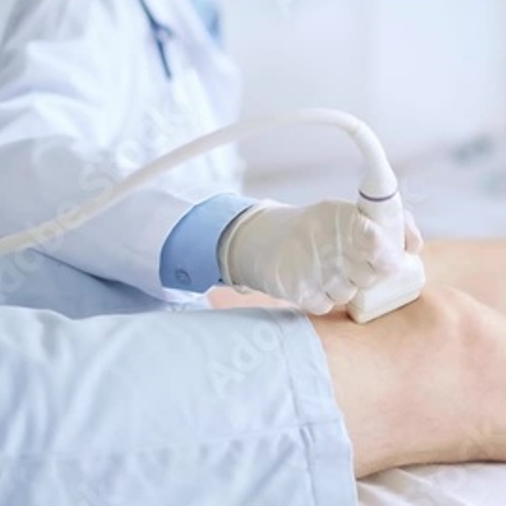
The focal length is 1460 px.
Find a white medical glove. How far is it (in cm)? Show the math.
Pixel: (312, 252)
Edges: (220, 253), (418, 252)
Size in the image = √((418 - 220)² + (253 - 252)²) = 198 px
Actual size ≈ 13.4 cm
Depth = focal length · actual size / size in the image = 1460 · 13.4 / 198 = 98.8 cm
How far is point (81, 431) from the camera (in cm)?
92.0
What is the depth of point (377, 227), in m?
0.957
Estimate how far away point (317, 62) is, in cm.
212.4
